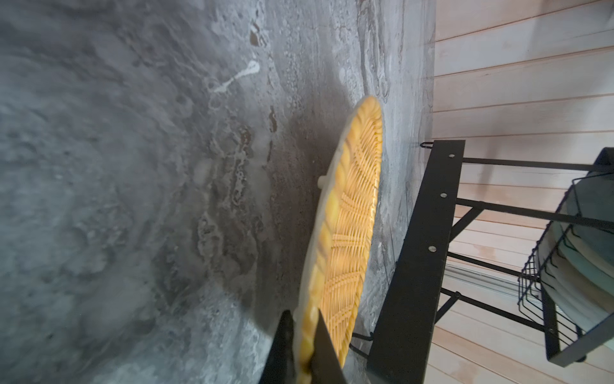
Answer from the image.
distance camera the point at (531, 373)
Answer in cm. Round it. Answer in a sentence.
The depth of the point at (531, 373) is 63cm.
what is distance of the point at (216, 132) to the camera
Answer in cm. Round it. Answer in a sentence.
Along the camera's viewing axis, the point at (216, 132) is 9cm out.
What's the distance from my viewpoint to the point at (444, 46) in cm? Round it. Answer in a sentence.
Relative to the camera, the point at (444, 46) sits at a depth of 43cm.
